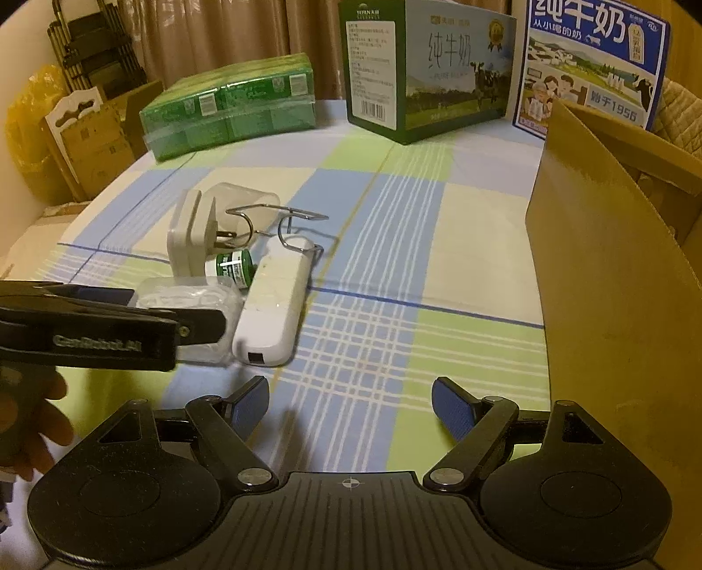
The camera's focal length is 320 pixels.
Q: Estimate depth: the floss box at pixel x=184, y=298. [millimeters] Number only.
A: 209
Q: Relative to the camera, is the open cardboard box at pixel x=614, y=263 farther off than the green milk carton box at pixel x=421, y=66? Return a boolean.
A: false
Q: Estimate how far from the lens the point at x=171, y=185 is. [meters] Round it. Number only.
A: 0.37
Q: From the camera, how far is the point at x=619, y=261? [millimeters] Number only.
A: 107
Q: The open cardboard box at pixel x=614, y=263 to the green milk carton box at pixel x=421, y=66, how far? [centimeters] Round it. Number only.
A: 34
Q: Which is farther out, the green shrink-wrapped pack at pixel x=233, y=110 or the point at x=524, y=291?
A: green shrink-wrapped pack at pixel x=233, y=110
